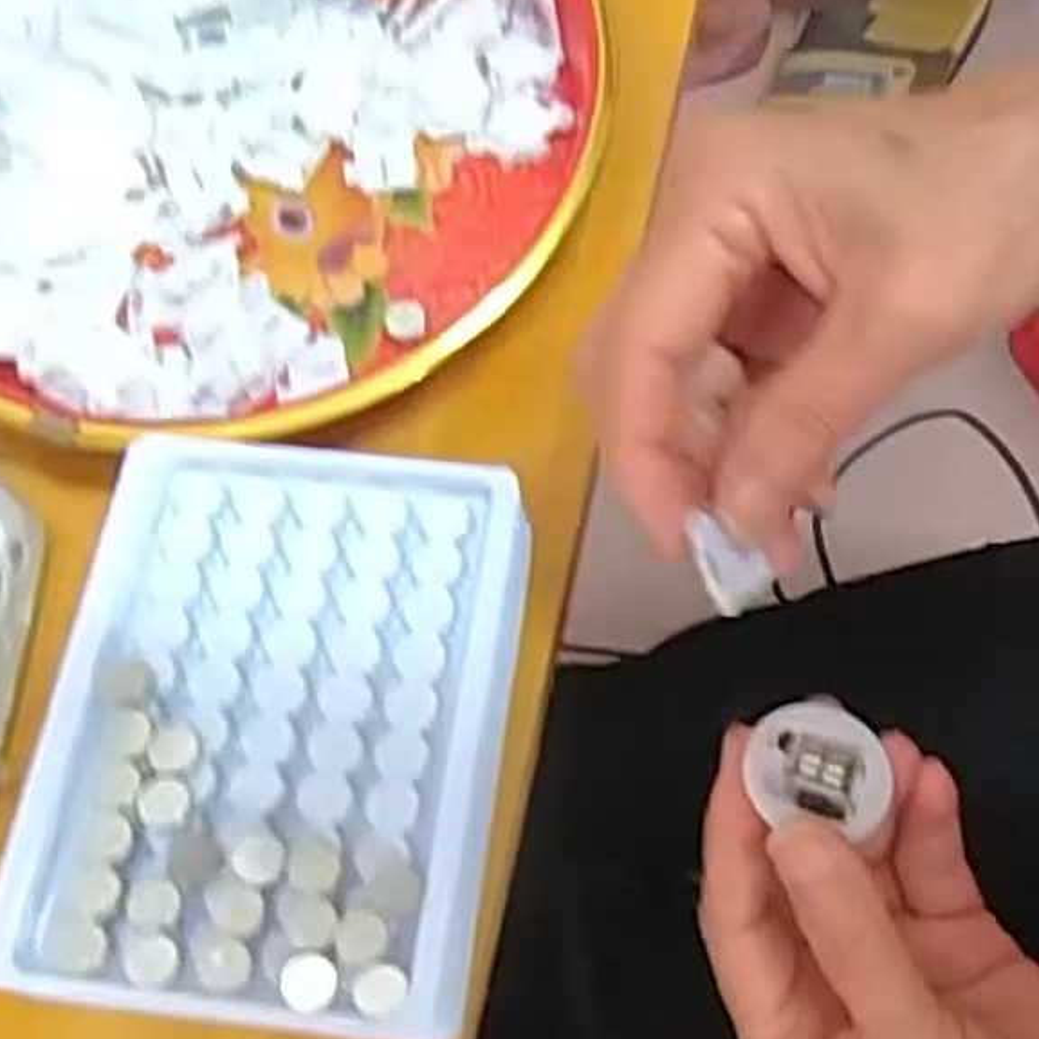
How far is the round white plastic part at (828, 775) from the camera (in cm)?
28.2
